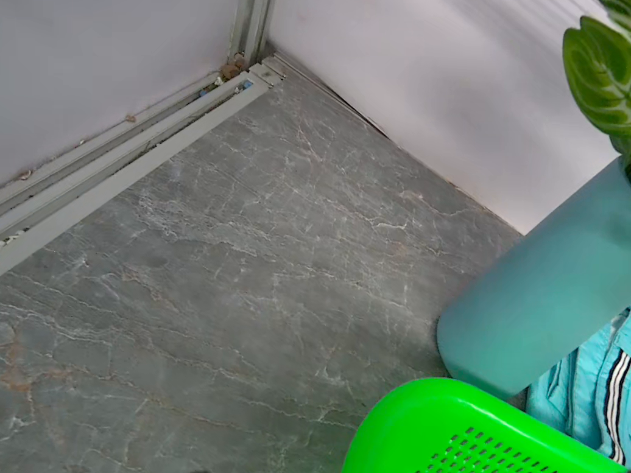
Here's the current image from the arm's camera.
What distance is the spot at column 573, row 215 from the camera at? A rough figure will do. Approximately 24 cm.
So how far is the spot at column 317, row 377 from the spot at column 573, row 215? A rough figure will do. Approximately 21 cm.
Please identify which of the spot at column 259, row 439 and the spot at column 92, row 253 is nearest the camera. The spot at column 259, row 439.
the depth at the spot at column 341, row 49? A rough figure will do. Approximately 53 cm.
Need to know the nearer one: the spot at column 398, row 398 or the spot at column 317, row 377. The spot at column 398, row 398.
